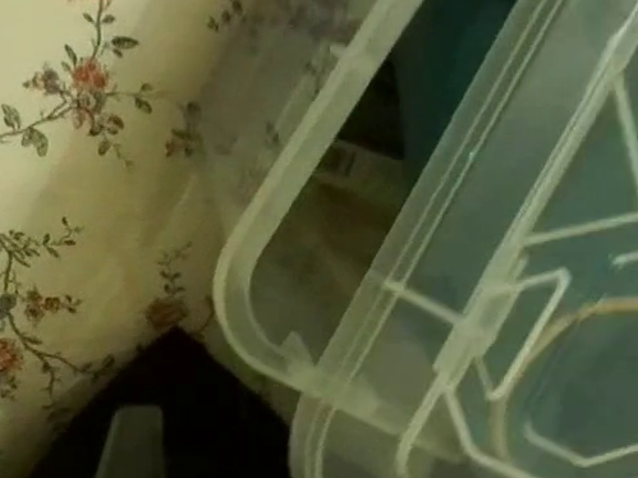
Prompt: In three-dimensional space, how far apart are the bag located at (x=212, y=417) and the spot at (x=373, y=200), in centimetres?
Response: The direct distance between the bag located at (x=212, y=417) and the spot at (x=373, y=200) works out to 15.7 cm.

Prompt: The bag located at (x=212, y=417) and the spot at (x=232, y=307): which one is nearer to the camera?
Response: Of the bag located at (x=212, y=417) and the spot at (x=232, y=307), nearest the camera position is the spot at (x=232, y=307).

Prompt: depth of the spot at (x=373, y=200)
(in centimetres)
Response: Along the camera's viewing axis, the spot at (x=373, y=200) is 55.1 cm out.

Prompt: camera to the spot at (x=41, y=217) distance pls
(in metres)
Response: In camera coordinates, the spot at (x=41, y=217) has a depth of 0.520 m.

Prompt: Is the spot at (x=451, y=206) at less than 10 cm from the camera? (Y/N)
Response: N

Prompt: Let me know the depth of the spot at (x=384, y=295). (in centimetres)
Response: The depth of the spot at (x=384, y=295) is 26.4 cm.

